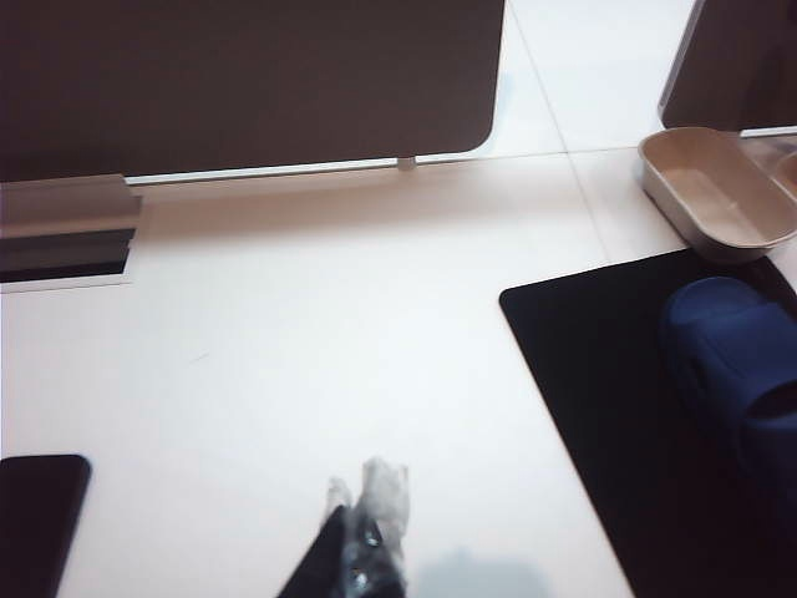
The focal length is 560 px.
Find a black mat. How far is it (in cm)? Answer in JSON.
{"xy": [598, 374], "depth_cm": 52.1}
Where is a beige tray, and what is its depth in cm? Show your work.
Location: (715, 186)
Edges: (674, 228), (751, 158)
Span in pixels = sqrt((751 - 674)**2 + (228 - 158)**2) = 104 px
Physical span ~ 11.5 cm
Depth = focal length * physical span / span in pixels = 560 * 11.5 / 104 = 61.9 cm
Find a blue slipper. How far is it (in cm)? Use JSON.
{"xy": [735, 361], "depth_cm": 46.0}
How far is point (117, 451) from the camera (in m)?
0.49
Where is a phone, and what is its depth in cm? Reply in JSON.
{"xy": [39, 516], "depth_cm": 44.8}
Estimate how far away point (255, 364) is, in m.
0.54
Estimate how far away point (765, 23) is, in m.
0.58
